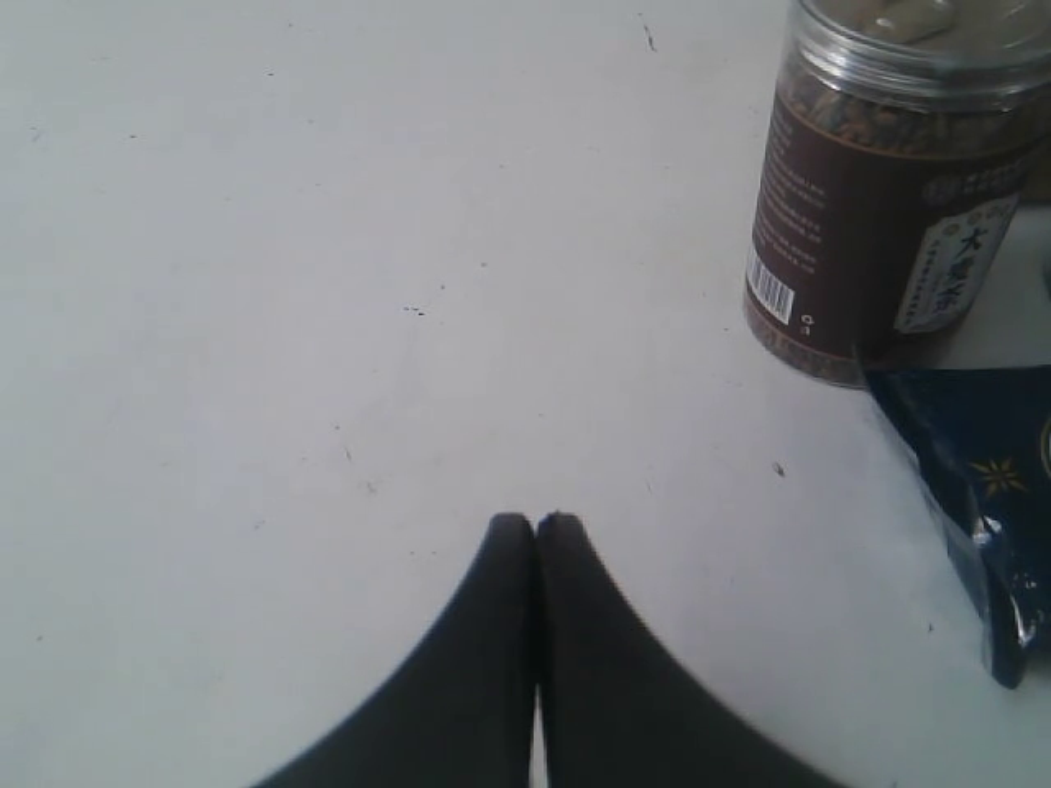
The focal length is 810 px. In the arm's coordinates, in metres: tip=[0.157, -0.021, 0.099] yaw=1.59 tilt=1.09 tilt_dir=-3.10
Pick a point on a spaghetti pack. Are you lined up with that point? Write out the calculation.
Spaghetti pack: at (987, 524)
Spot straight below the gripper: (547, 782)
Offset right in the image ≈ 0.114 m
Offset up in the image ≈ 0.053 m
Image right, in the arm's axes = (cos(yaw), sin(yaw)) = (cos(1.59), sin(1.59)) = (-0.019, 1.000)
Image up, in the arm's axes = (-sin(yaw), cos(yaw)) = (-1.000, -0.019)
Move = offset right × image right + offset up × image up = 0.114 × (-0.019, 1.000) + 0.053 × (-1.000, -0.019) = (-0.055, 0.113) m
New position = tip + move = (0.157, -0.021) + (-0.055, 0.113) = (0.102, 0.092) m
Distance to move = √((-0.055)² + 0.113²) = 0.126 m
Lined up (within 0.02 m)? 0.126 ≥ 0.02, so no
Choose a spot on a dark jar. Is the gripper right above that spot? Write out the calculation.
Dark jar: at (887, 197)
Spot straight below the gripper: (547, 782)
Offset right in the image ≈ 0.093 m
Offset up in the image ≈ 0.120 m
Image right, in the arm's axes = (cos(yaw), sin(yaw)) = (cos(1.59), sin(1.59)) = (-0.019, 1.000)
Image up, in the arm's axes = (-sin(yaw), cos(yaw)) = (-1.000, -0.019)
Move = offset right × image right + offset up × image up = 0.093 × (-0.019, 1.000) + 0.120 × (-1.000, -0.019) = (-0.122, 0.091) m
New position = tip + move = (0.157, -0.021) + (-0.122, 0.091) = (0.035, 0.070) m
Distance to move = √((-0.122)² + 0.091²) = 0.152 m
Lined up (within 0.02 m)? 0.152 ≥ 0.02, so no
